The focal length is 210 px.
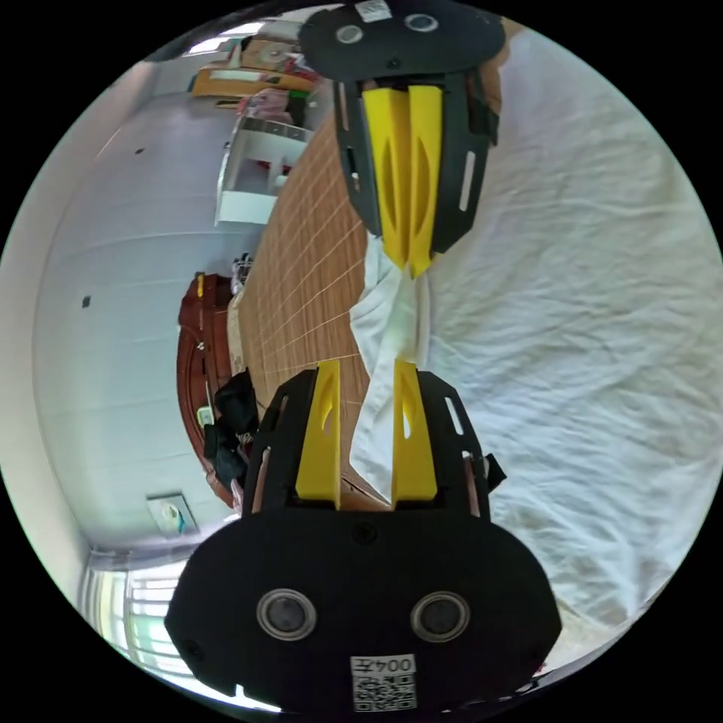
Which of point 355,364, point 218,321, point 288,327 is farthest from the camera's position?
point 218,321

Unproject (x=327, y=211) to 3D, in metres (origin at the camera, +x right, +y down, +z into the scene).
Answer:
(-0.064, -0.267, 0.300)

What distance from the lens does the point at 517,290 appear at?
0.111 m

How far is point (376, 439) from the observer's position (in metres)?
0.249

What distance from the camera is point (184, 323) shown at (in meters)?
1.444

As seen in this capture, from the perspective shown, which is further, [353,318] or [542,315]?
[353,318]

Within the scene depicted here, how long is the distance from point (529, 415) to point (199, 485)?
252.4 centimetres

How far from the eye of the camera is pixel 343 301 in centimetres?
29.3

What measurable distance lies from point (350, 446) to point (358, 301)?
0.717 ft

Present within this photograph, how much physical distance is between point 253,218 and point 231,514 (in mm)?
2885

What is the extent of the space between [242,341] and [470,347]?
157.1 centimetres

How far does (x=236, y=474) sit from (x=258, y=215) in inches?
77.73

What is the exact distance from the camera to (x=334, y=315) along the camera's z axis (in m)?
0.317

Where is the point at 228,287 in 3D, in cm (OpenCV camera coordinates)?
(-124.3, -73.8, 161.8)

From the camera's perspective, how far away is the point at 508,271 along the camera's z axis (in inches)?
4.45

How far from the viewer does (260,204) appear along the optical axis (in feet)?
4.189

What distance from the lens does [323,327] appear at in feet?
1.151

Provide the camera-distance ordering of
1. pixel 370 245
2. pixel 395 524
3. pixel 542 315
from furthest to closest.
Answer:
pixel 370 245, pixel 542 315, pixel 395 524

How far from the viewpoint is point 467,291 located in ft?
0.463

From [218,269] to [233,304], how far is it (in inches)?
25.02

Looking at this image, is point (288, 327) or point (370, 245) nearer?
point (370, 245)

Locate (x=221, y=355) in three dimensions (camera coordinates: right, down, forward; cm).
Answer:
(-119.4, -11.1, 152.3)

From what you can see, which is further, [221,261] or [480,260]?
[221,261]
